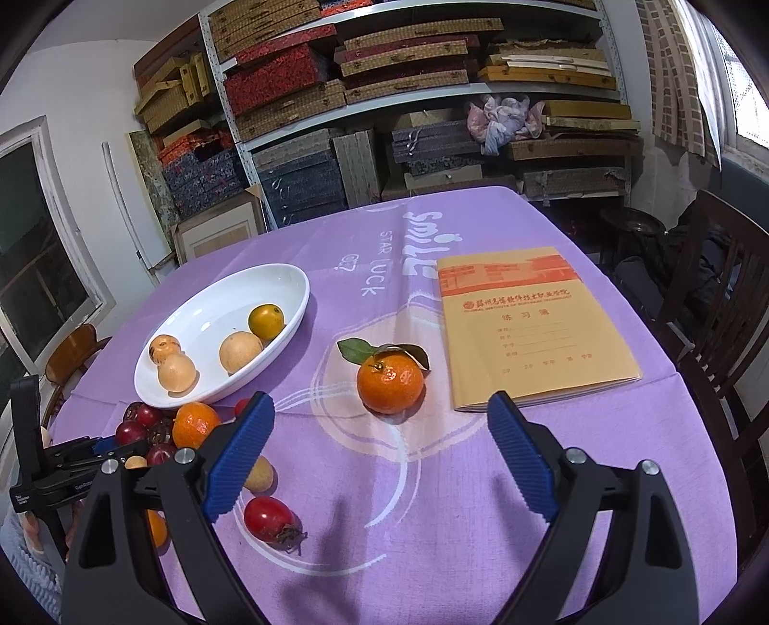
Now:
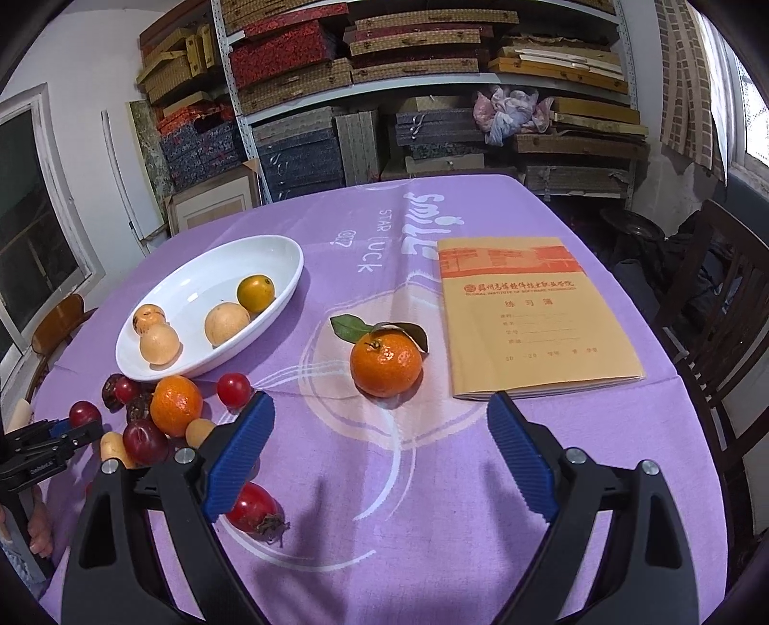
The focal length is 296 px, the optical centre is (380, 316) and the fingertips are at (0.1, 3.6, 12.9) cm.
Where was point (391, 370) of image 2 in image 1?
[394, 389]
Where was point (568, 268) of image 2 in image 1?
[564, 277]
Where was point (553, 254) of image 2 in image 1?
[549, 264]
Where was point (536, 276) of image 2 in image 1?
[532, 287]
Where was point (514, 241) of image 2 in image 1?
[510, 254]
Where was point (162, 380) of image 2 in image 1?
[181, 406]
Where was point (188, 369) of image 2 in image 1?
[206, 396]
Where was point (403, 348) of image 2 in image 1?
[404, 368]
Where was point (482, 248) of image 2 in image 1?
[480, 264]
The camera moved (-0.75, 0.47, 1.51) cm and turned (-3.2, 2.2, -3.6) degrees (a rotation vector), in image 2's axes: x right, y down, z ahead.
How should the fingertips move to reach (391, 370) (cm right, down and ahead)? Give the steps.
In image 1: (394, 389)
Lens distortion: small
Corrected for the turn = (394, 389) rotated by (3.2, -2.2, 3.6) degrees = (378, 372)
Disparity in x = 378 - 391 = -13 px
Pixels from centre = 378 - 380 = -2 px
Depth = (focal length * move right - pixels from centre * move ahead) / disparity = (296 * (-0.75) - (-2) * 1.51) / (-13) = (-222 - (-3.02)) / (-13) = -218.98 / (-13) = 16.8 cm
Right of the camera = (x - centre x) * depth / focal length = (391 - 380) * 16.8 / 296 = 0.6 cm
Down from the camera = (y - centre y) * depth / focal length = (370 - 316) * 16.8 / 296 = 3.1 cm
Offset = (right, down, depth) - fingertips = (0.6, 3.1, 16.8) - (0.1, 3.6, 12.9) = (0.5, -0.5, 3.9) cm
If I closed now, would that point be between the fingertips? no
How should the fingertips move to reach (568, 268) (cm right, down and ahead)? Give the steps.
In image 1: (564, 277)
Lens distortion: too large to triangulate
Depth ~ 26.0 cm
Right of the camera ~ 19.5 cm
Down from the camera ~ -4.9 cm
Offset = (right, down, depth) - fingertips = (19.5, -4.9, 26.0) - (0.1, 3.6, 12.9) = (19.4, -8.5, 13.1) cm
If I closed now, would that point be between the fingertips? no
